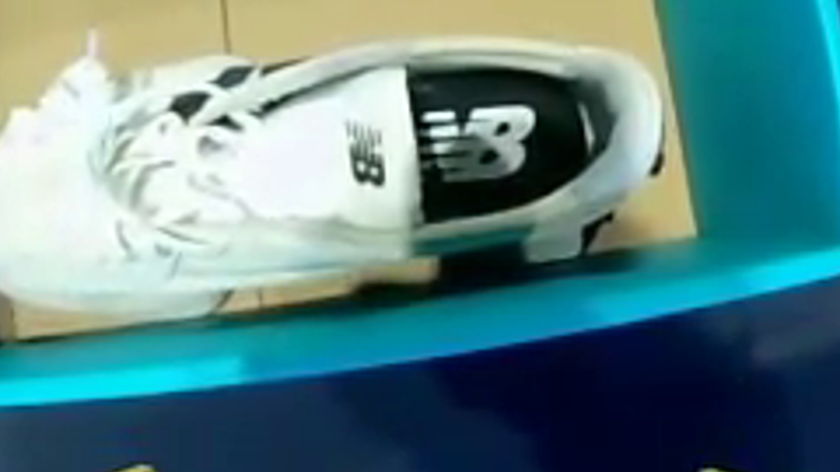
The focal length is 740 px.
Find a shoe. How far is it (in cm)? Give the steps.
Location: (159, 194)
Edge pixels: (307, 62), (316, 279)
Apparent size = sqrt((316 - 307)^2 + (279 - 62)^2) = 217 px
True size: about 7.2 cm
Distance from the camera = focal length * true size / apparent size = 740 * 7.2 / 217 = 24.6 cm
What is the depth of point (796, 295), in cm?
34.9
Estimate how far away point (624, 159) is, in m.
0.23
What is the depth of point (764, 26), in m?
0.25
